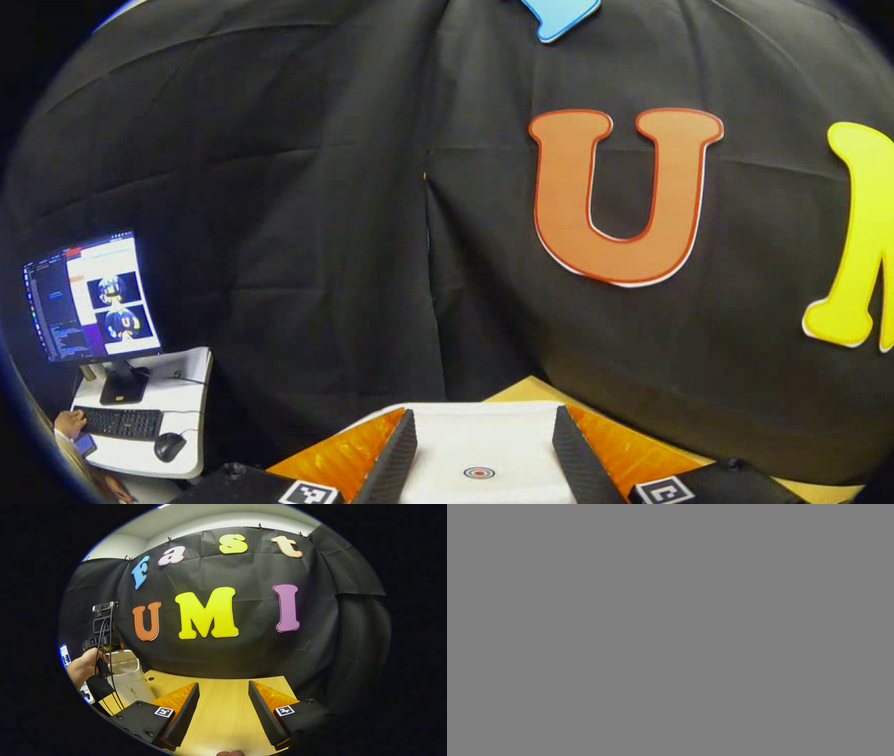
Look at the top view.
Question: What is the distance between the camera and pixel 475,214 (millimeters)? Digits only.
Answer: 620

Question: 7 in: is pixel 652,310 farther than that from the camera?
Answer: yes

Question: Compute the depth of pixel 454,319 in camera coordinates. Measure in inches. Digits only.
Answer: 29.6

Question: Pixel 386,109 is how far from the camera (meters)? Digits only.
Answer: 0.633

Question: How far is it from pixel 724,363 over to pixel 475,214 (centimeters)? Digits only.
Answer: 51.7

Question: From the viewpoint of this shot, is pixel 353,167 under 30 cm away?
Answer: no

